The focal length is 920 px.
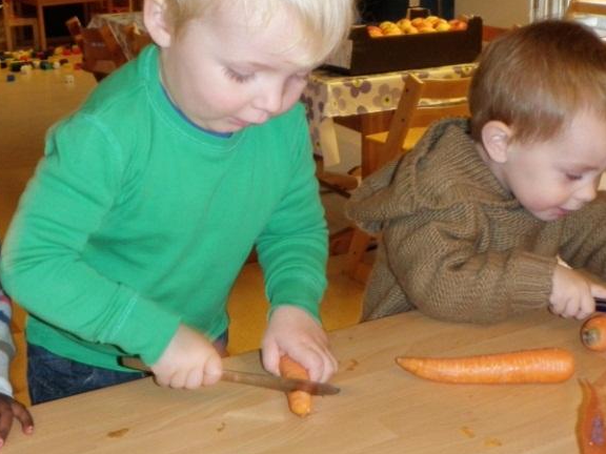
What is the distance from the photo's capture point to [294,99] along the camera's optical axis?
999mm

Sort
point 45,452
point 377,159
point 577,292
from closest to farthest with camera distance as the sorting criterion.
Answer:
point 45,452 < point 577,292 < point 377,159

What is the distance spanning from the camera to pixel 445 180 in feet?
4.23

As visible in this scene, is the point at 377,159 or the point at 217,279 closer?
the point at 217,279

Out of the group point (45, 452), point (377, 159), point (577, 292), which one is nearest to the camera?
point (45, 452)

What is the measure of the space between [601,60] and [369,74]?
2.35 metres

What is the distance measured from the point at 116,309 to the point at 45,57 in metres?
8.10

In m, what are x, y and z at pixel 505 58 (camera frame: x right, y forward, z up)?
(0.28, 1.31, 0.24)

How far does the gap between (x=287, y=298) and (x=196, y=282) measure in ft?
0.49

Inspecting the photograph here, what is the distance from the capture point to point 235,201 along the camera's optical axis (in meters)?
1.18

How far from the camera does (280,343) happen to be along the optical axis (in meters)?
1.05

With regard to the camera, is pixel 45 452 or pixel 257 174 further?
pixel 257 174

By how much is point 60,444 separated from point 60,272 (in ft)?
0.63

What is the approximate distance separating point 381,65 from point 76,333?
2.76 meters

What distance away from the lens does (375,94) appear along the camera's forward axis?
139 inches

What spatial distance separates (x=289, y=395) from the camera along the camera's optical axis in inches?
38.0

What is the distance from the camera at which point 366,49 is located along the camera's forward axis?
3531 millimetres

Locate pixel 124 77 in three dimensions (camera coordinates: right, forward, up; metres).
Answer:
(-0.22, 1.10, 0.18)

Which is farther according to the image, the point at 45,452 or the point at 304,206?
the point at 304,206

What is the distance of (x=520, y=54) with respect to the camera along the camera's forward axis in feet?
4.25

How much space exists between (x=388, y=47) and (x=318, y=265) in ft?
8.12

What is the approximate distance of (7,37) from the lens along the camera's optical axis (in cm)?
947

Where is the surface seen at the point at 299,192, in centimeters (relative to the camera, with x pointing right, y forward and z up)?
(-1, 128, 5)
